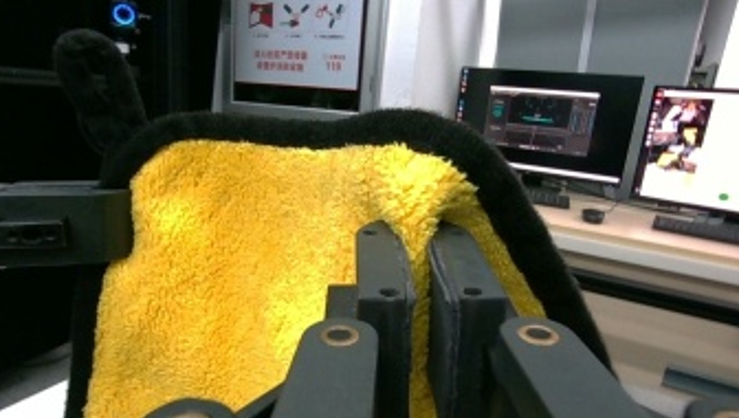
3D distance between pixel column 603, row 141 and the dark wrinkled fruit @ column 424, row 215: Not found.
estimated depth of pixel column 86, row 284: 165 mm.
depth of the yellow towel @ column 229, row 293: 153 mm.
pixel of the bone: No bone visible.
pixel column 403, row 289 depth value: 77 mm.
